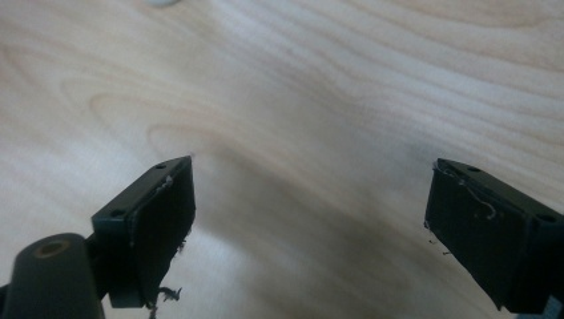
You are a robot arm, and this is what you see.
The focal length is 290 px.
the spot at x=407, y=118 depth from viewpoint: 4.8 in
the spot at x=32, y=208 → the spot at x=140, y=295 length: 3.6 in
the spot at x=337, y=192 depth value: 4.7 in
